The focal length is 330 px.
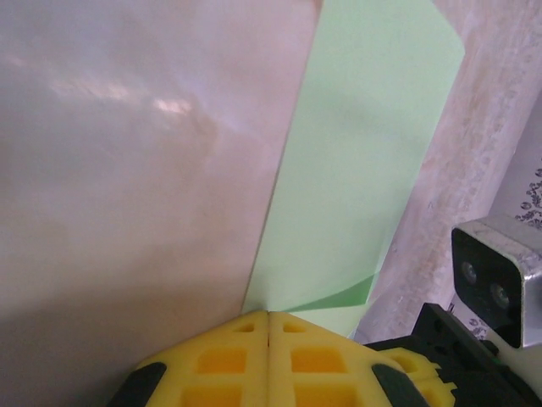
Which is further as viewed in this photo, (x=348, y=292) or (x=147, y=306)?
(x=348, y=292)

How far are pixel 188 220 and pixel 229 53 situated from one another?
0.03 metres

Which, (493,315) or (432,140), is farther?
(432,140)

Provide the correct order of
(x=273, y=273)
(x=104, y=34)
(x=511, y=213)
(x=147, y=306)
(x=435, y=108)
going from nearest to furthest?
(x=104, y=34) < (x=147, y=306) < (x=273, y=273) < (x=435, y=108) < (x=511, y=213)

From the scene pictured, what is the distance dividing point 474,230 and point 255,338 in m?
0.11

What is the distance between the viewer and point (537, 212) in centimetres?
56.0

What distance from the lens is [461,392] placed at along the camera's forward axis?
130 millimetres

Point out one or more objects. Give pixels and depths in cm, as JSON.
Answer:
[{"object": "paper", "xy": [364, 153], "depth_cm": 10.9}]

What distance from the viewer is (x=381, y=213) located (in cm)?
14.1

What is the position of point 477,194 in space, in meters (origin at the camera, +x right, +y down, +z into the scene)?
(0.232, -0.013, 0.362)

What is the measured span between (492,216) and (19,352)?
0.552 ft

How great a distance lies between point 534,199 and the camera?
559 mm

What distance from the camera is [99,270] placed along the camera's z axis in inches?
2.04

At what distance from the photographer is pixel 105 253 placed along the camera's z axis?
2.03 inches

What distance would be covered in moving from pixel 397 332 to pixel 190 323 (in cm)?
25.3

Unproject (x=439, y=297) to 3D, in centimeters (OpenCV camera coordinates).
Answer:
(22.6, 11.7, 42.8)

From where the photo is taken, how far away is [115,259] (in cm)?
5.3

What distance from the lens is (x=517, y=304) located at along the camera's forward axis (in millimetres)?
122
